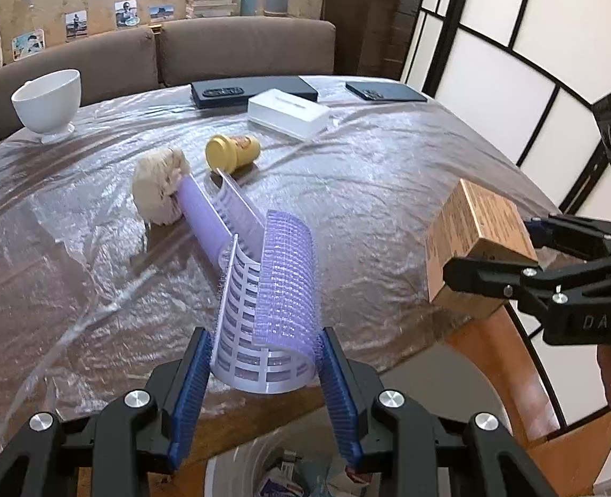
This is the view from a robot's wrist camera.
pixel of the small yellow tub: (x=233, y=153)
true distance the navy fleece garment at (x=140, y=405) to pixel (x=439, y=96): Not in this picture
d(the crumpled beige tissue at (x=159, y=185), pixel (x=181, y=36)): 154.2 centimeters
